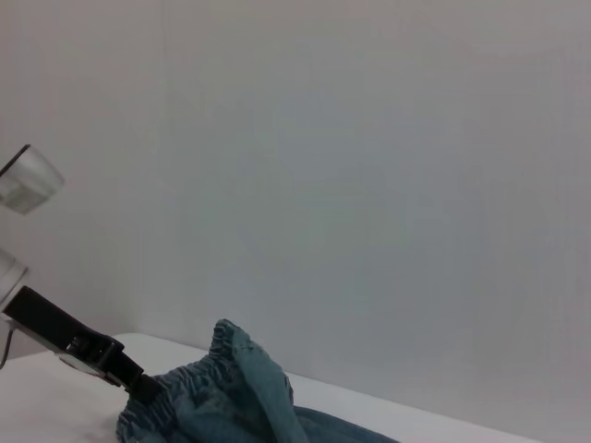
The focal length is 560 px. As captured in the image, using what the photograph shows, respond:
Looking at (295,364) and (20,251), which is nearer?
(295,364)

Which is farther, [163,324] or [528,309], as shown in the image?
[163,324]

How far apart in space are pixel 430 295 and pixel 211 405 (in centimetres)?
21.9

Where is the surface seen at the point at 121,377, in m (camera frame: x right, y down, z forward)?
(-0.153, 0.130, 0.478)

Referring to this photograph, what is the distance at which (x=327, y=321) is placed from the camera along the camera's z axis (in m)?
0.614

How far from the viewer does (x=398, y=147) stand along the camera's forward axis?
524 mm

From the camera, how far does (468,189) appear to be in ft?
1.579

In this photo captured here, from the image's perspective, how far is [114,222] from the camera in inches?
34.96

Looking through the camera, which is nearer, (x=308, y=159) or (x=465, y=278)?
(x=465, y=278)

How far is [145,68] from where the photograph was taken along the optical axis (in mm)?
774

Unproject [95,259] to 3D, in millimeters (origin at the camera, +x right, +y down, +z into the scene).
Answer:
(-347, 61, 946)

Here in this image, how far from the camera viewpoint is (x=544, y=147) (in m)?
0.433

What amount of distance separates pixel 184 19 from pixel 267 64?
15.9 centimetres

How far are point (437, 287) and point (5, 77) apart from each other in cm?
94.3

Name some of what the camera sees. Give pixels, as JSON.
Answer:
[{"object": "bunched waist", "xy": [223, 370]}]

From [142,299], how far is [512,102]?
0.623 m

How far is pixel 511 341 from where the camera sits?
47.3 centimetres

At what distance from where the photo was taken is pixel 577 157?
416 millimetres
